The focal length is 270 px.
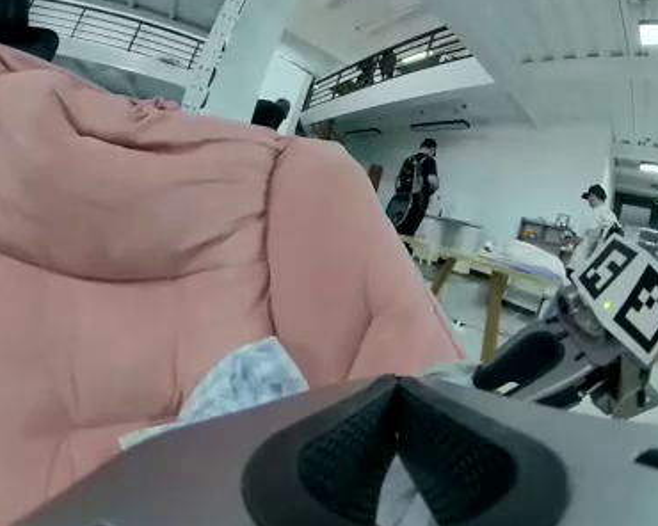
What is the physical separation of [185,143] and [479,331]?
8.394 feet

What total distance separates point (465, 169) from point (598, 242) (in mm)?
2699

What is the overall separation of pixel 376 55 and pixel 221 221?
19.688ft

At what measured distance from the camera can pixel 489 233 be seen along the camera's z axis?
3.499 m

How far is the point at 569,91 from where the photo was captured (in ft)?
6.394

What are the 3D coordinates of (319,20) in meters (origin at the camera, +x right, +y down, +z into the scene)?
(-0.618, -6.494, 5.726)

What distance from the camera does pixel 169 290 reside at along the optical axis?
0.950ft

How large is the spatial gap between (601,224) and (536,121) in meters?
2.019

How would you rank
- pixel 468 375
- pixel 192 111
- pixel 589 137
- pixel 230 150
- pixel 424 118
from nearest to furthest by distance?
pixel 468 375 < pixel 230 150 < pixel 192 111 < pixel 589 137 < pixel 424 118

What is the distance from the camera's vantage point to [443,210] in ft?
13.902

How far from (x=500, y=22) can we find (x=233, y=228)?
3013mm

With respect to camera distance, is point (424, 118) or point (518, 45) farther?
point (424, 118)

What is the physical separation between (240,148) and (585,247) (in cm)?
282.6

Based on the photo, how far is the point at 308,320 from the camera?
32.6 centimetres

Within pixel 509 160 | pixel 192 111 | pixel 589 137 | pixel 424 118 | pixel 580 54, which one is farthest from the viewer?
pixel 424 118

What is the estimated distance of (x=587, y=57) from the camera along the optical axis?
1.367 m

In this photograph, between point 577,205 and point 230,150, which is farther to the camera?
point 577,205

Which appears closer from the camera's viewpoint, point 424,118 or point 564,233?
point 564,233

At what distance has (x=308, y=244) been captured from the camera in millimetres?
355

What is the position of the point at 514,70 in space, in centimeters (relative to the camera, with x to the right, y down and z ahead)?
(195.6, -217.3, 204.9)

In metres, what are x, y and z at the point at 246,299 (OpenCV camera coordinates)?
(-0.098, 0.043, 0.321)

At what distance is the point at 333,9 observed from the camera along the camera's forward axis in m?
5.693

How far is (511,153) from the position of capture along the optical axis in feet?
10.557
